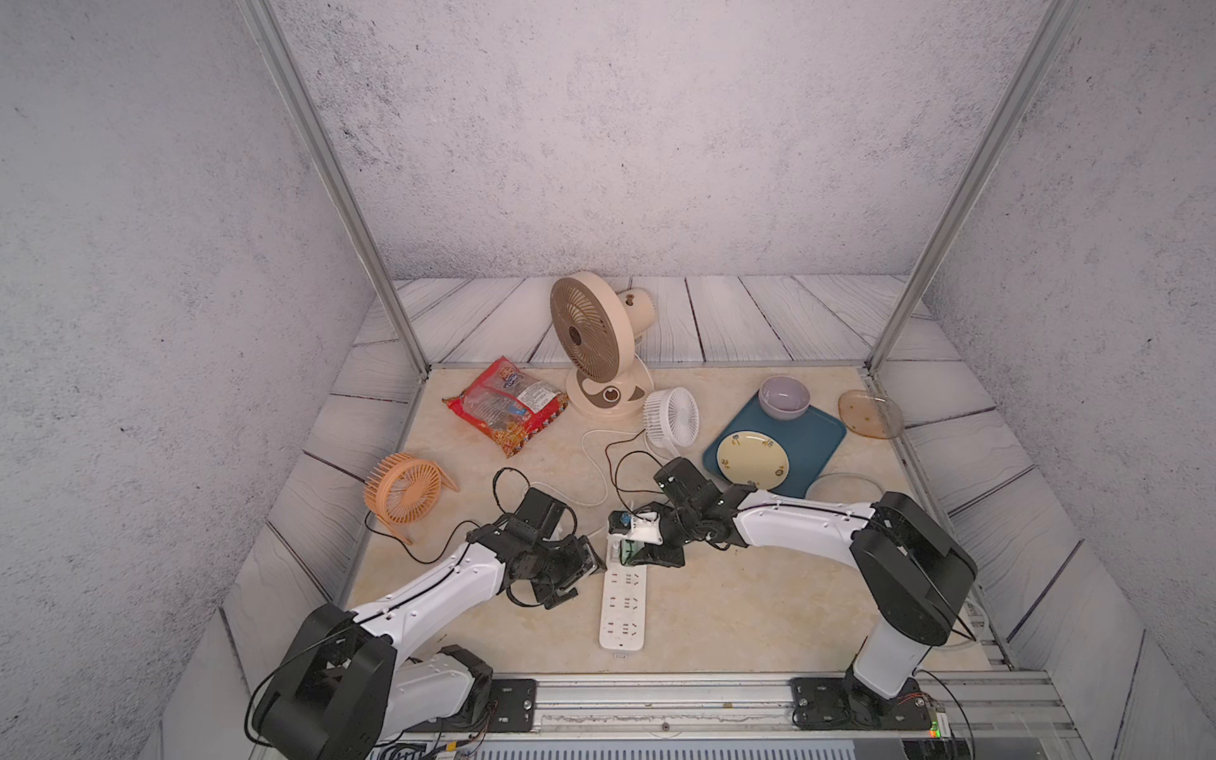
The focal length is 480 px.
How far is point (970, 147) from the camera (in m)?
0.87
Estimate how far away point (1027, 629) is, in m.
0.81
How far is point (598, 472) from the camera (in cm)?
102.6
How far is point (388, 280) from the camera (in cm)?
106.3
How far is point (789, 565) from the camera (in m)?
0.90
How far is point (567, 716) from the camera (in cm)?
73.8
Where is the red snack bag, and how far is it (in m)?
(509, 403), 1.077 m
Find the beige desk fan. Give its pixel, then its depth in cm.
(596, 329), 93.3 cm
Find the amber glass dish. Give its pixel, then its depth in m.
(865, 413), 1.138 m
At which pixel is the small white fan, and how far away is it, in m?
(671, 417), 0.985 m
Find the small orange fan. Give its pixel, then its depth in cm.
(398, 488), 88.2 cm
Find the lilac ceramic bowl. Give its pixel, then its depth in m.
(781, 398), 1.118 m
